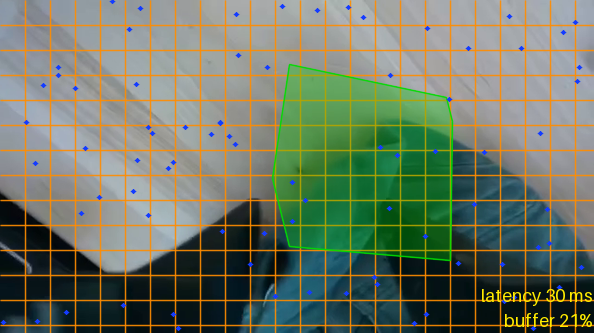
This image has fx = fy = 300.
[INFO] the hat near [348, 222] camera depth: 115 millimetres
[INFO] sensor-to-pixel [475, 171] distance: 118 millimetres
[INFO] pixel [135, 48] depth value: 126 millimetres
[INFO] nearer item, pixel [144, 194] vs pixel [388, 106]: pixel [388, 106]
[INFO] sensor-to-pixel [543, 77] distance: 120 millimetres
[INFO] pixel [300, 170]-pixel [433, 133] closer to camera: pixel [433, 133]
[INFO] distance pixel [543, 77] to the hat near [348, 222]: 99 millimetres
